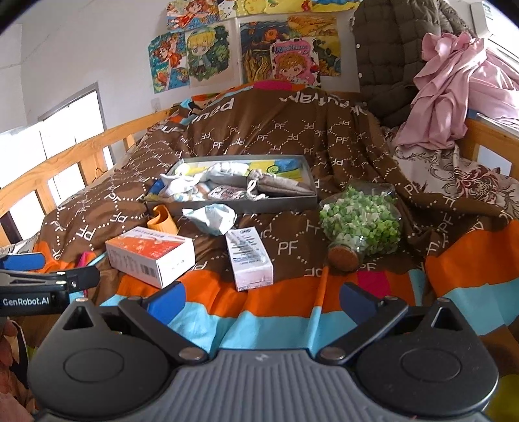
(1) From what you can see, is the crumpled pale blue cloth at (214, 217) too wide to fit between fingers opened to 1 in?
Solution: Yep
(2) The camera is staying still. Which way should the brown coat move so it's centred from side to side in the photo?
Solution: Left
(3) To get the brown coat to the grey tray at (282, 201), which way does it have to go in the frame: down or up?
Solution: Down
(4) Is the small white box at (250, 258) narrower than 1 in or not?
Solution: Nope
(5) Which direction in the image, down or up, should the brown coat be moved toward the small white box at (250, 258)?
Solution: Down
(6) Toward which side of the frame must the brown coat be moved to get to the crumpled pale blue cloth at (214, 217)? Say left or right.
Solution: Left
